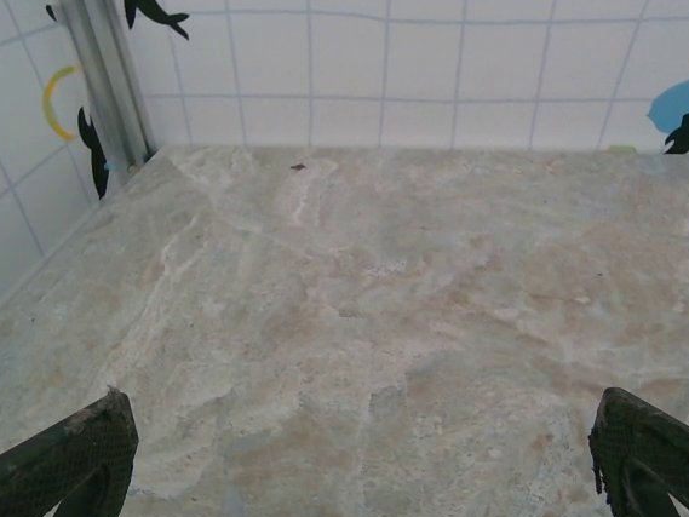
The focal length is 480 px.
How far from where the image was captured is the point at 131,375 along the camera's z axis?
248mm

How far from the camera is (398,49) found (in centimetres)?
44.2

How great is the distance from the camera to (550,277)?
11.70 inches

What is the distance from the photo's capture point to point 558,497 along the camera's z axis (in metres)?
0.19

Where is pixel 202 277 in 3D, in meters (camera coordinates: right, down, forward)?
(-0.092, 0.013, 0.312)

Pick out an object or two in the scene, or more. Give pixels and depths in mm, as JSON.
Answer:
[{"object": "white wall tiles", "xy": [455, 58], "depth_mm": 442}]

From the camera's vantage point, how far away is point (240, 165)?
17.43 inches

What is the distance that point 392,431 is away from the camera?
21.6 cm

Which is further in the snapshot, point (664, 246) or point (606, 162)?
point (606, 162)

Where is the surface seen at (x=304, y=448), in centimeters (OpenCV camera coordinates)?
(-1.8, 8.4, 21.1)

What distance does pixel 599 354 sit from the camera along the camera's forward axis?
246 mm

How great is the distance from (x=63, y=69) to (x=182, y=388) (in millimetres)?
342

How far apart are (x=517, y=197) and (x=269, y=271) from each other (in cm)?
20.7

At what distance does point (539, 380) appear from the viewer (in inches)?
9.22

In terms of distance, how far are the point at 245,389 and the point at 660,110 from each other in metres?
0.47

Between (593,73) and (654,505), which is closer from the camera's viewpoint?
(654,505)

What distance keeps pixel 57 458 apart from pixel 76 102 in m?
0.46

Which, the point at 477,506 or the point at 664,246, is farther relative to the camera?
the point at 664,246
